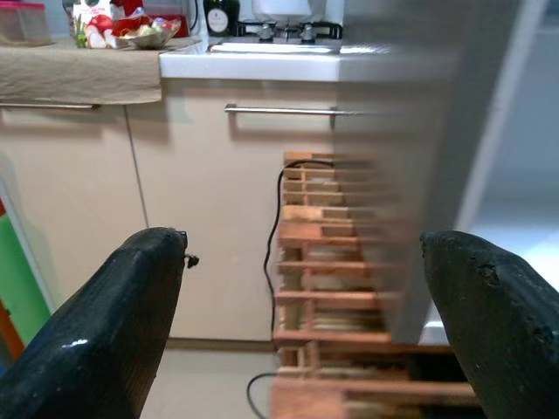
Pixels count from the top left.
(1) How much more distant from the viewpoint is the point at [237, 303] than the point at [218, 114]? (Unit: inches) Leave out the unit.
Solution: 8.4
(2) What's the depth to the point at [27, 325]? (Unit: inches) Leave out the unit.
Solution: 33.0
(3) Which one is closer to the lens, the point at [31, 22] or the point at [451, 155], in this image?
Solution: point at [451, 155]
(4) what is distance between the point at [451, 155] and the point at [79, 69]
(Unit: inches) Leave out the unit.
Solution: 23.3
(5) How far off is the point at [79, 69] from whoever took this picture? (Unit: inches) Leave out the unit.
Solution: 22.6
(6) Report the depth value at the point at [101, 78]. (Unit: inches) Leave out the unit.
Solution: 22.8
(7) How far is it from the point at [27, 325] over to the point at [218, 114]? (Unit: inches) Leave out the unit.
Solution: 27.3
